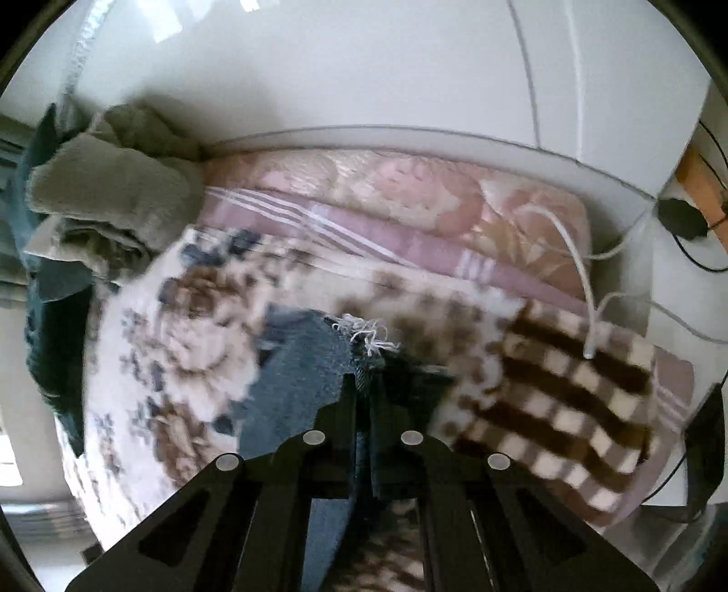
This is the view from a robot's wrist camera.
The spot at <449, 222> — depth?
237 millimeters
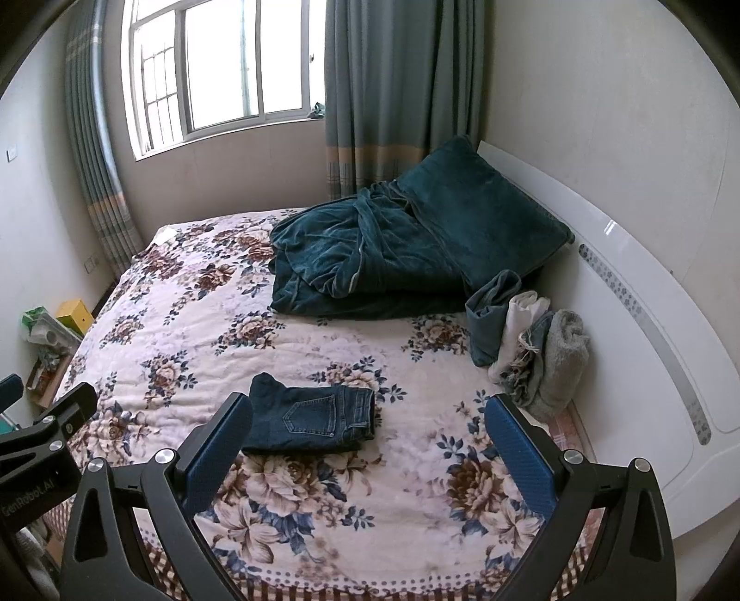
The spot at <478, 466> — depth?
580 millimeters
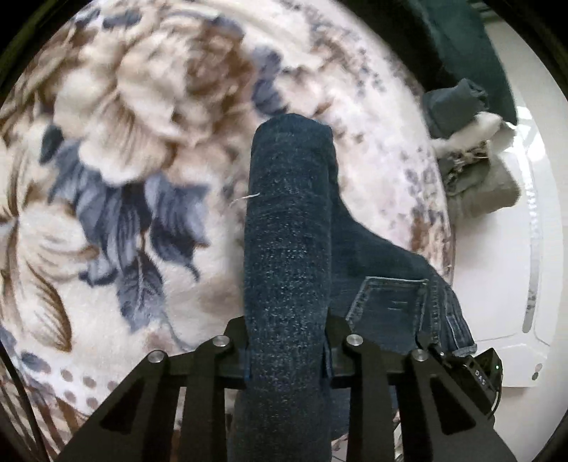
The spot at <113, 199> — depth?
101 millimeters
